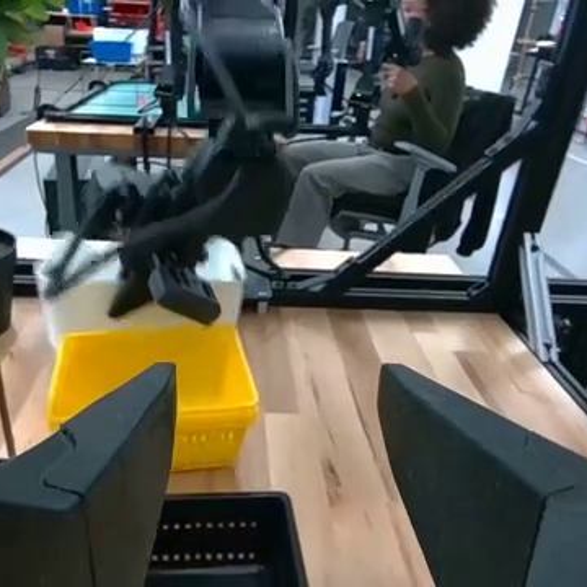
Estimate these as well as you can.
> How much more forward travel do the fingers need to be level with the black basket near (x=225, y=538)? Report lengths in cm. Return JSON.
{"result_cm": 16.6}
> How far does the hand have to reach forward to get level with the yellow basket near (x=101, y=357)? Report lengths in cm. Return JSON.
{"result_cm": 32.6}
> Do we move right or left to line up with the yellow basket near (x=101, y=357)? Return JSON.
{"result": "left"}
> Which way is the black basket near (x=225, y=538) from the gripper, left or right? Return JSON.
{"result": "left"}
